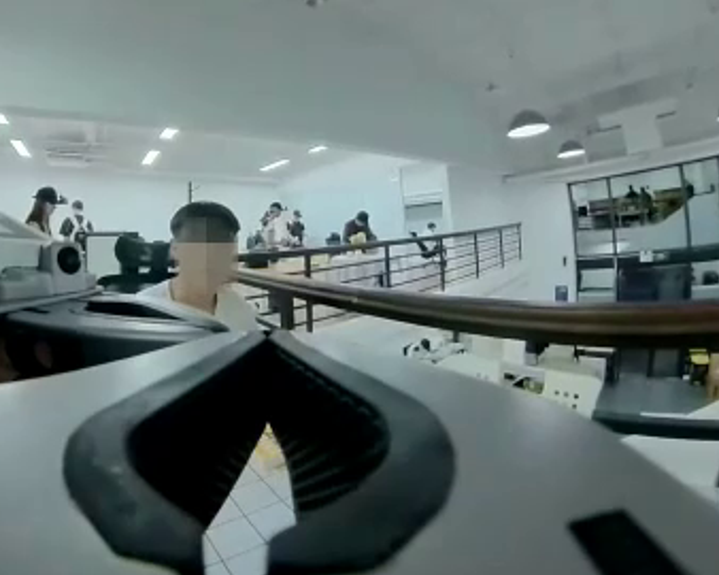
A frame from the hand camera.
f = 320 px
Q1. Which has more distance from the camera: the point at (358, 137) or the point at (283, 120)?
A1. point at (358, 137)

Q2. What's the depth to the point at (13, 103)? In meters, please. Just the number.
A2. 1.14

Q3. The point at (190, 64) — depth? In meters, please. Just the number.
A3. 2.00

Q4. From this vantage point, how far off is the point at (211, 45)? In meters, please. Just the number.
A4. 2.08

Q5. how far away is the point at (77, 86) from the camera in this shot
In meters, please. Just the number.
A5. 1.44

